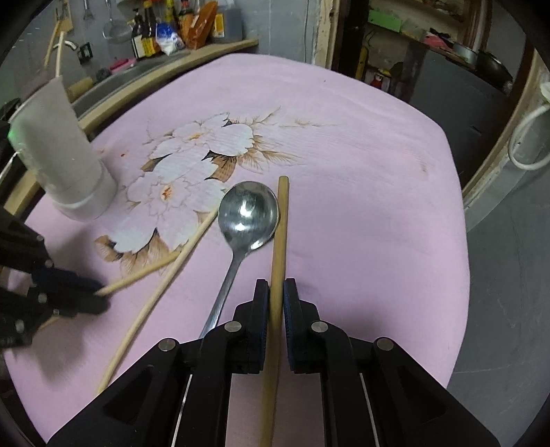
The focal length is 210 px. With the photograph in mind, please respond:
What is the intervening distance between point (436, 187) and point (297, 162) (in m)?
0.140

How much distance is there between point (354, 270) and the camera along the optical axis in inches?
4.86

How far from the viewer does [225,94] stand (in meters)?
0.247

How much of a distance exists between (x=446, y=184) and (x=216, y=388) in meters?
0.250

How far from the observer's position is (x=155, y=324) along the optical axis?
10.5cm

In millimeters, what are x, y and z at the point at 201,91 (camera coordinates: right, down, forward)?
(-108, -198, 261)

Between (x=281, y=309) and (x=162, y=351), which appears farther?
(x=281, y=309)

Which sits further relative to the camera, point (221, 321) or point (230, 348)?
point (221, 321)

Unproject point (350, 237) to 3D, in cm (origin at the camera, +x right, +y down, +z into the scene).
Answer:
(5.1, 0.9, 13.7)

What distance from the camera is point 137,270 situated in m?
0.122

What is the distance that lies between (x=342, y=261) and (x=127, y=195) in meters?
0.180

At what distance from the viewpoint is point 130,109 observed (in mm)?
253

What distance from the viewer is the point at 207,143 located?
0.186 metres

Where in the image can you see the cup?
[62, 162]

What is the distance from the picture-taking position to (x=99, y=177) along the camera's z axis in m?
0.142

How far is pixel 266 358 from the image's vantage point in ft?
0.315

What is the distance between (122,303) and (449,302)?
0.738ft

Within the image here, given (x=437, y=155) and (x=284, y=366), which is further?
(x=437, y=155)
